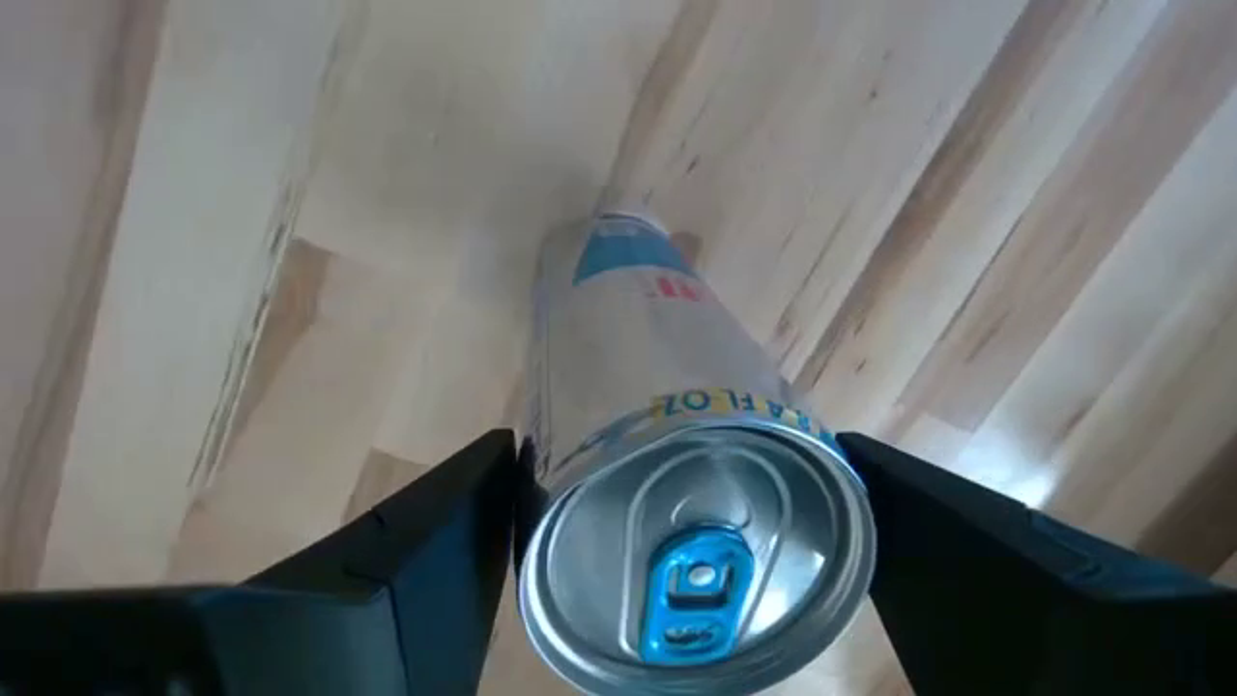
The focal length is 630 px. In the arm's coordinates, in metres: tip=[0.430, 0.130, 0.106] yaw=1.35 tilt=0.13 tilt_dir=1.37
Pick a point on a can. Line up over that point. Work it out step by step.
Can: at (698, 561)
Spot straight below the gripper: (690, 458)
Offset right in the image ~ -0.003 m
Offset up in the image ~ -0.004 m
Image right, in the arm's axes = (cos(yaw), sin(yaw)) = (cos(1.35), sin(1.35)) = (0.219, 0.976)
Image up, in the arm's axes = (-sin(yaw), cos(yaw)) = (-0.976, 0.219)
Move = offset right * image right + offset up * image up = -0.003 * (0.219, 0.976) + (-0.004) * (-0.976, 0.219) = (0.003, -0.004) m
Target = tip + move = (0.430, 0.130) + (0.003, -0.004) = (0.433, 0.126) m
Distance to move = sqrt(0.003**2 + (-0.004)**2) = 0.005 m
Lined up before the move (within 0.02 m)? 0.005 < 0.02, so yes
